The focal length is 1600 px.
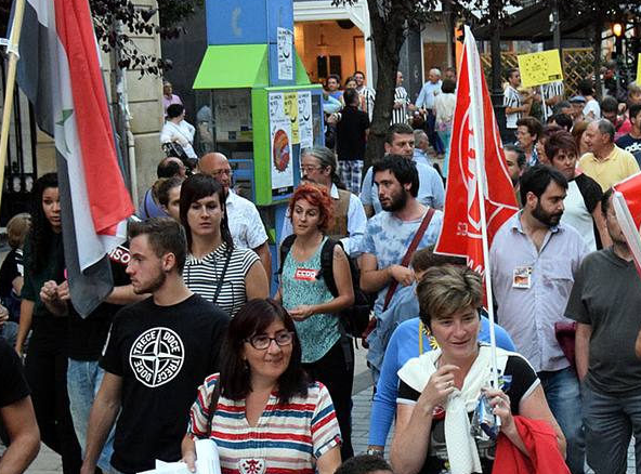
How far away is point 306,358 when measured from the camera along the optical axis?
25.8 feet

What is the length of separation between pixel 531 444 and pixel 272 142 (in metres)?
12.7

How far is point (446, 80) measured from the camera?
2568cm

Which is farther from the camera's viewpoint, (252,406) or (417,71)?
(417,71)

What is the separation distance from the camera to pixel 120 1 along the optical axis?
12.4 meters

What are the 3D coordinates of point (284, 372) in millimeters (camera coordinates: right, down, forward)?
(-116, 437, 5172)

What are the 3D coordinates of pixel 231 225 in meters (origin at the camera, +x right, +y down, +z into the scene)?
(-0.51, -0.06, 9.29)

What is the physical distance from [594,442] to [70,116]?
8.99ft

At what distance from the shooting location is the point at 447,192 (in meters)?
6.79

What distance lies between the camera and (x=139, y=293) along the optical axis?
6162 mm

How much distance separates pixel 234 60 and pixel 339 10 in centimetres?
1833

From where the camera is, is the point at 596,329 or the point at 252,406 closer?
the point at 252,406

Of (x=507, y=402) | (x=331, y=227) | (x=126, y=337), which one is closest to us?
(x=507, y=402)

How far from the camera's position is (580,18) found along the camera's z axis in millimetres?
34950

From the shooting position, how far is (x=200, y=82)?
17673 mm

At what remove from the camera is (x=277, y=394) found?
519 centimetres

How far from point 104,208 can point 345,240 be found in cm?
339

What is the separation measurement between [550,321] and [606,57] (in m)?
31.5

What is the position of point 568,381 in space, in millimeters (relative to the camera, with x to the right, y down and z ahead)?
(1193, 696, 7639)

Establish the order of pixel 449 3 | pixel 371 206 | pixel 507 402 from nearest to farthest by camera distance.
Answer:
pixel 507 402, pixel 371 206, pixel 449 3

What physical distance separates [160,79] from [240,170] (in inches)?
278

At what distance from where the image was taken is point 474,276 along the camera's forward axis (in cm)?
521

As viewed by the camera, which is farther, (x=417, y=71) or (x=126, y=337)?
(x=417, y=71)
